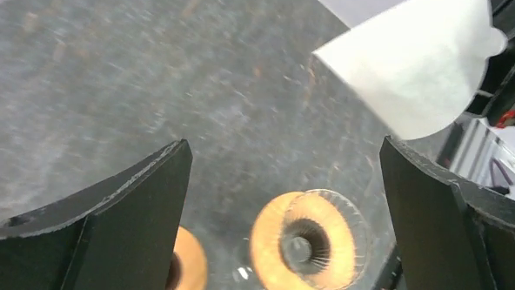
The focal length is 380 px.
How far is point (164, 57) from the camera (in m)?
0.62
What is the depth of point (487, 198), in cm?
8.8
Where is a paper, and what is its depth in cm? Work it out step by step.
Location: (410, 58)
Edges: (360, 97), (494, 28)
Size in the image = √((494 - 360)² + (97 - 28)²) = 151 px
Physical size ≈ 10.1 cm
Distance from the camera = focal length · physical size / size in the image = 380 · 10.1 / 151 = 25.4 cm
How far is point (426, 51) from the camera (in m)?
0.25
